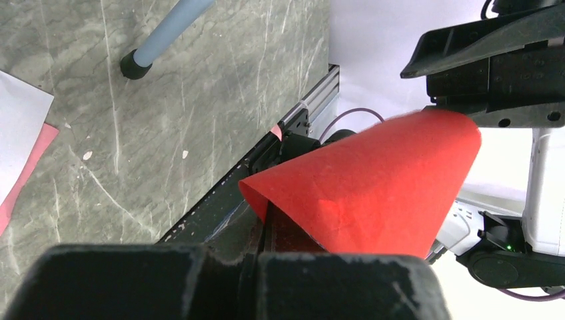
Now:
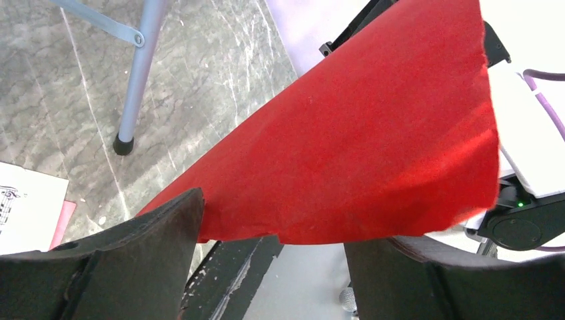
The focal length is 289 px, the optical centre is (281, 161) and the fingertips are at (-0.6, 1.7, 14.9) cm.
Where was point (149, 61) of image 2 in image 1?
out of view
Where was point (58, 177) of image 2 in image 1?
[40, 89]
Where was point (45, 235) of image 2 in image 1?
[13, 165]
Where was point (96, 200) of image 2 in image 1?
[85, 129]
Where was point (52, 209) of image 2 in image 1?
[26, 132]
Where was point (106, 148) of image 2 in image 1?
[110, 63]
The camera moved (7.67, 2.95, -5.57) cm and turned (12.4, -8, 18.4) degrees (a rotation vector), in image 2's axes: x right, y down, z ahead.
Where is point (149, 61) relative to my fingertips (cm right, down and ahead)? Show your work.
In image 1: out of view, so can't triangulate
Depth by eye ≈ 22.6 cm
Right of the camera ≈ -10.5 cm
Down from the camera ≈ -7.9 cm
Offset = (right, down, depth) − fingertips = (-10.5, -7.9, 22.6) − (-0.6, 1.7, 14.9) = (-9.9, -9.6, 7.7) cm
Between the fingers? no
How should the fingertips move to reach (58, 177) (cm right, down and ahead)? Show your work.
In image 1: (40, 89)
Lens distortion: small
Corrected for the turn = (40, 89) rotated by (-12.4, 8, -18.4) degrees = (102, 221)
Disparity in x = 102 − 58 = 44 px
Pixels from centre = 102 − 281 = -179 px
Depth = (focal length × move right − pixels from centre × move ahead) ÷ disparity = (289 × 7.67 − (-179) × (-5.57)) ÷ 44 = (2216.63 − 997.03) ÷ 44 = 1219.6 ÷ 44 = 27.7 cm
Right of the camera ≈ -21.7 cm
Down from the camera ≈ 1.5 cm
Offset = (right, down, depth) − fingertips = (-21.7, 1.5, 27.7) − (-0.6, 1.7, 14.9) = (-21.1, -0.2, 12.8) cm
Between the fingers? no
